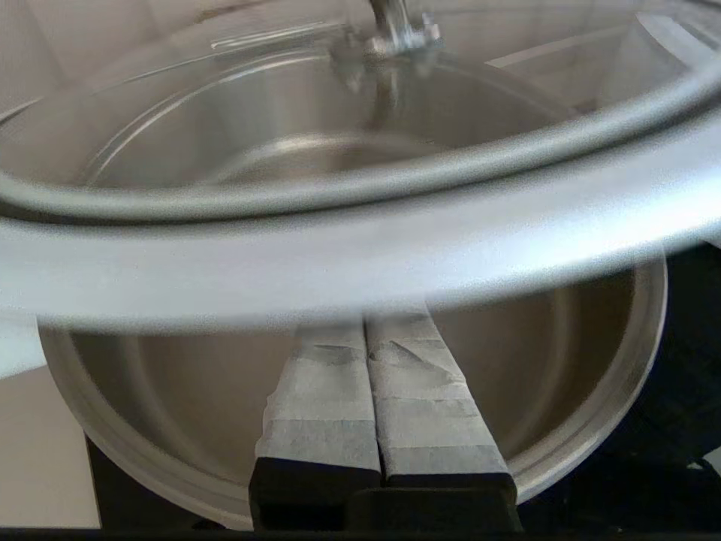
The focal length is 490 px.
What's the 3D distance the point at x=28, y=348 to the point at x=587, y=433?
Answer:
About 26.8 cm.
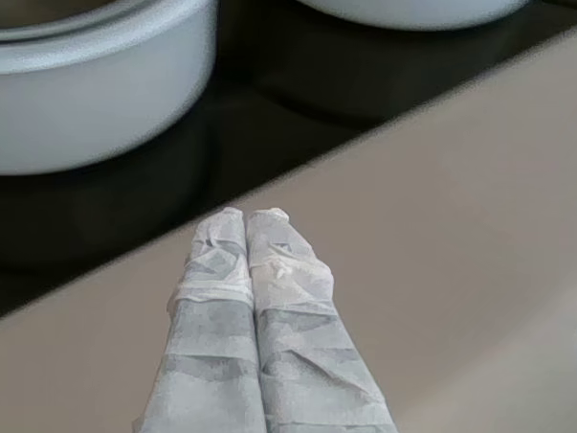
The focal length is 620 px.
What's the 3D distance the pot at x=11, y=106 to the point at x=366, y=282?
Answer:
About 27.5 cm.
